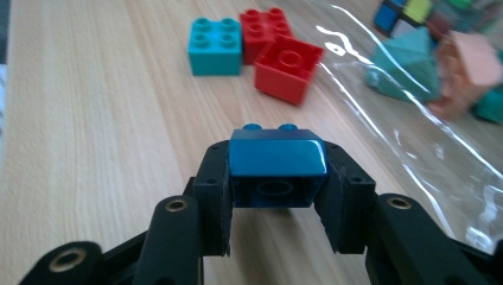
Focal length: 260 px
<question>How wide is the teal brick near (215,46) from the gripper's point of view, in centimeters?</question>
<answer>3.2 centimeters or so.</answer>
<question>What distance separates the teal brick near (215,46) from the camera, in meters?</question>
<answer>It's about 0.154 meters away.</answer>
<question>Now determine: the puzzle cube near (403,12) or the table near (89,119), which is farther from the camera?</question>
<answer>The puzzle cube is further.</answer>
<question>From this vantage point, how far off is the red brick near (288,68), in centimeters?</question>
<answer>Roughly 14.3 centimeters from the viewpoint.</answer>
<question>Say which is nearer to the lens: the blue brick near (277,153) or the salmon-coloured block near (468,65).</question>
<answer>The blue brick is closer.</answer>
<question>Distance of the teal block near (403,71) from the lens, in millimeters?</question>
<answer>That's 147 millimeters.</answer>
